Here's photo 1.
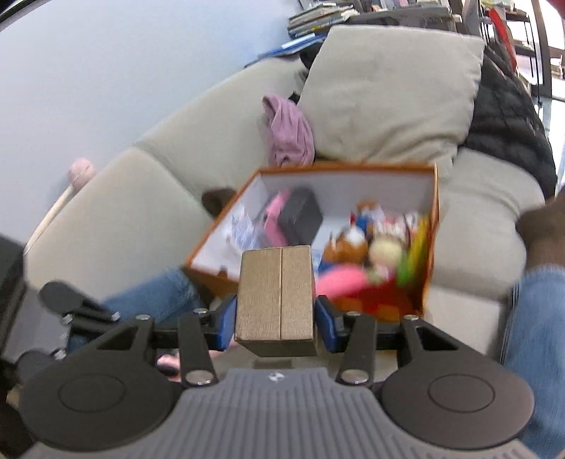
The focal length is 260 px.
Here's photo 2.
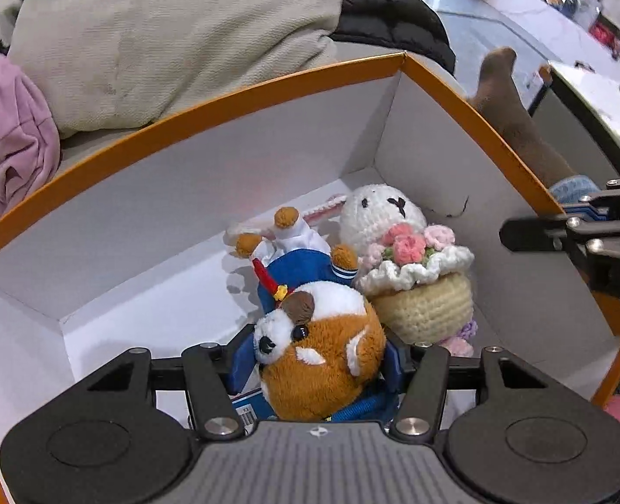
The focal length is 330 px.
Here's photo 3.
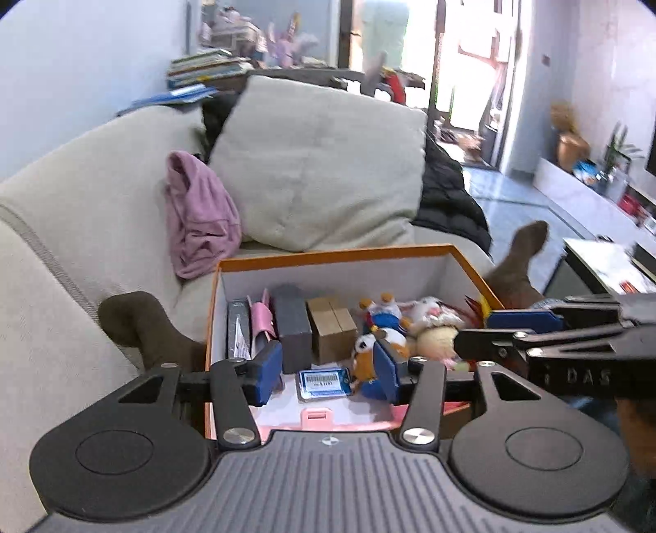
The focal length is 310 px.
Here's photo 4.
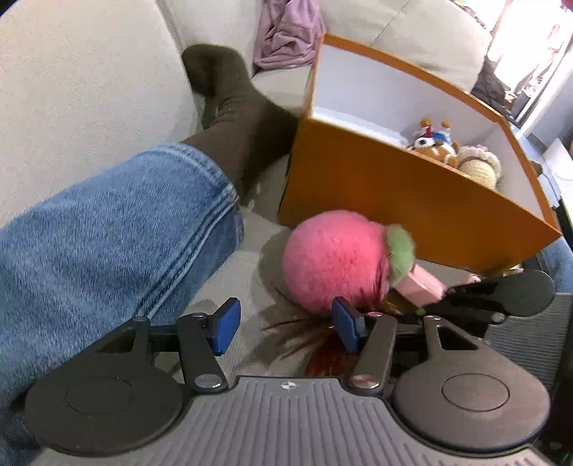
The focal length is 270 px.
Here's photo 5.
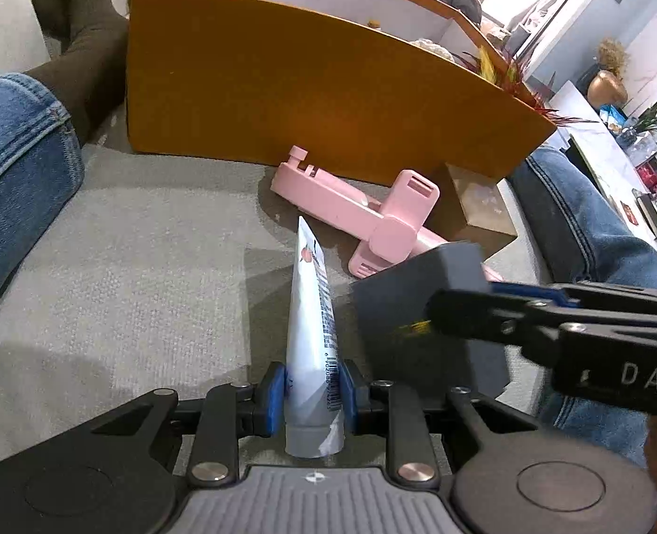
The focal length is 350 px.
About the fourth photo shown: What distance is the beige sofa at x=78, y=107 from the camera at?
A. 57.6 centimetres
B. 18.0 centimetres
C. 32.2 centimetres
B
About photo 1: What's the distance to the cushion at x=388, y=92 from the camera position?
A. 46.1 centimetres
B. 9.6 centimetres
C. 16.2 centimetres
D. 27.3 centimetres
A
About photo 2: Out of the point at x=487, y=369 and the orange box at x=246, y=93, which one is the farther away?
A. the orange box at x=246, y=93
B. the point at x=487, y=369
A
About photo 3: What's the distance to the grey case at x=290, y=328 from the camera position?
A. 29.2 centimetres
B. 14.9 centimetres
A
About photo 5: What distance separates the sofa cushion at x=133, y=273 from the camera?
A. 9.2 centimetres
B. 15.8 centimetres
B
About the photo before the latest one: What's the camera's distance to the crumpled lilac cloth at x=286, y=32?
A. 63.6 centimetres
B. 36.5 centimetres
B
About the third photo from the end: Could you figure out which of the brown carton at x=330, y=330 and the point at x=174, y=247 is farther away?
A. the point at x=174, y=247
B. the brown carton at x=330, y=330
A
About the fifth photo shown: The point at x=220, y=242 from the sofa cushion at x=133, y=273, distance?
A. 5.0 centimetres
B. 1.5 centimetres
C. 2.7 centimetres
A
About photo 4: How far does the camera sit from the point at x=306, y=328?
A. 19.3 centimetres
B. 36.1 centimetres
A
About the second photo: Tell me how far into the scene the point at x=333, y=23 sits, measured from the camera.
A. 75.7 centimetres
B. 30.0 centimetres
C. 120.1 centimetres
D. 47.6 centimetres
B
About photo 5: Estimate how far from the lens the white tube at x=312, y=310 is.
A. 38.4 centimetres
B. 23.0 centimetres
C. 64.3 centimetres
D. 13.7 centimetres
D
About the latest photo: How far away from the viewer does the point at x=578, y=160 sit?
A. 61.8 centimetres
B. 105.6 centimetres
A
